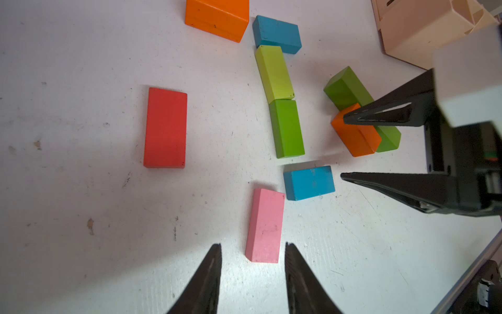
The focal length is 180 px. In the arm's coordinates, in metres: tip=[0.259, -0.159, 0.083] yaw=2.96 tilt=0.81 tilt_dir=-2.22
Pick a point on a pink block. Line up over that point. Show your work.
Pink block: at (264, 225)
Going straight down, the gripper lands at: (217, 231)
Error right in the picture ≈ 0.041 m
Error up in the picture ≈ 0.004 m
Picture right, in the arm's axes = (cos(yaw), sin(yaw)) = (cos(2.96), sin(2.96)) = (-0.984, 0.181)
Picture up, in the arm's axes = (-sin(yaw), cos(yaw)) = (-0.181, -0.984)
Move = error right · picture right + error up · picture up = 0.041 · (-0.984, 0.181) + 0.004 · (-0.181, -0.984) = (-0.041, 0.003) m
Target = tip + move = (0.259, -0.159) + (-0.041, 0.003) = (0.218, -0.156) m
Length of the move = √((-0.041)² + 0.003²) = 0.041 m
Lined up before the move (within 0.02 m)? 0.041 ≥ 0.02, so no
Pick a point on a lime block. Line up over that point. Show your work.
Lime block: at (274, 72)
Going straight down, the gripper lands at: (217, 231)
Error right in the picture ≈ 0.052 m
Error up in the picture ≈ 0.157 m
Picture right, in the arm's axes = (cos(yaw), sin(yaw)) = (cos(2.96), sin(2.96)) = (-0.984, 0.181)
Picture up, in the arm's axes = (-sin(yaw), cos(yaw)) = (-0.181, -0.984)
Move = error right · picture right + error up · picture up = 0.052 · (-0.984, 0.181) + 0.157 · (-0.181, -0.984) = (-0.080, -0.145) m
Target = tip + move = (0.259, -0.159) + (-0.080, -0.145) = (0.179, -0.304) m
Length of the move = √((-0.080)² + (-0.145)²) = 0.166 m
Lined up before the move (within 0.02 m)? 0.166 ≥ 0.02, so no
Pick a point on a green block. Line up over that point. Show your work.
Green block: at (286, 128)
Going straight down, the gripper lands at: (217, 231)
Error right in the picture ≈ 0.066 m
Error up in the picture ≈ 0.098 m
Picture right, in the arm's axes = (cos(yaw), sin(yaw)) = (cos(2.96), sin(2.96)) = (-0.984, 0.181)
Picture up, in the arm's axes = (-sin(yaw), cos(yaw)) = (-0.181, -0.984)
Move = error right · picture right + error up · picture up = 0.066 · (-0.984, 0.181) + 0.098 · (-0.181, -0.984) = (-0.083, -0.084) m
Target = tip + move = (0.259, -0.159) + (-0.083, -0.084) = (0.176, -0.243) m
Length of the move = √((-0.083)² + (-0.084)²) = 0.118 m
Lined up before the move (within 0.02 m)? 0.118 ≥ 0.02, so no
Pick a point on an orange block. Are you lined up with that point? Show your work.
Orange block: at (355, 136)
Going straight down, the gripper lands at: (217, 231)
Error right in the picture ≈ 0.171 m
Error up in the picture ≈ 0.102 m
Picture right, in the arm's axes = (cos(yaw), sin(yaw)) = (cos(2.96), sin(2.96)) = (-0.984, 0.181)
Picture up, in the arm's axes = (-sin(yaw), cos(yaw)) = (-0.181, -0.984)
Move = error right · picture right + error up · picture up = 0.171 · (-0.984, 0.181) + 0.102 · (-0.181, -0.984) = (-0.187, -0.069) m
Target = tip + move = (0.259, -0.159) + (-0.187, -0.069) = (0.072, -0.228) m
Length of the move = √((-0.187)² + (-0.069)²) = 0.199 m
Lined up (within 0.02 m)? 0.199 ≥ 0.02, so no
